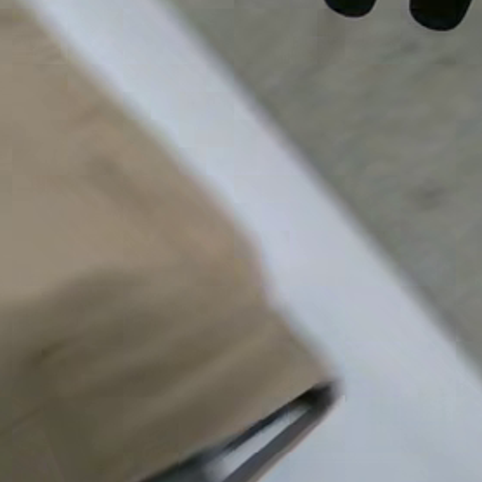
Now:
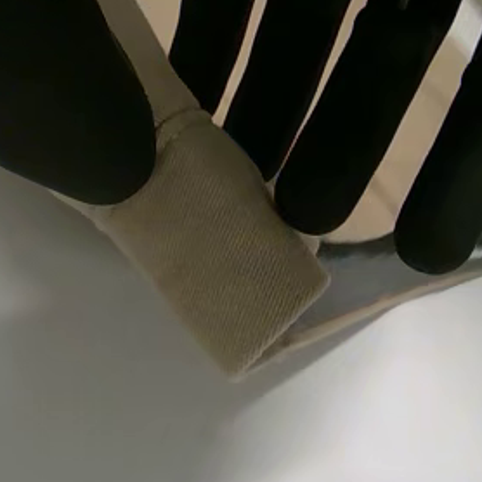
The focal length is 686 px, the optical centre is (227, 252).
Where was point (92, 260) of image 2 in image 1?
out of view
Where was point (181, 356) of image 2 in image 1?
out of view
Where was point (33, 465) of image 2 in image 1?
out of view
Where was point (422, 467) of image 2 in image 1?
out of view
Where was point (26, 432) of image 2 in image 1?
out of view
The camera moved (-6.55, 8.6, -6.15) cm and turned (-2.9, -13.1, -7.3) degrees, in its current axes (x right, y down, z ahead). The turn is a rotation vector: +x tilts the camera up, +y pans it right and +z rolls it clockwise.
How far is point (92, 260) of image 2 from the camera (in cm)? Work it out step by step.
In image 1: out of view, so can't triangulate
Estimated depth ≈ 22.9 cm
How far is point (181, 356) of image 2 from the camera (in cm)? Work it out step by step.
In image 1: out of view, so can't triangulate
Estimated depth ≈ 22.8 cm
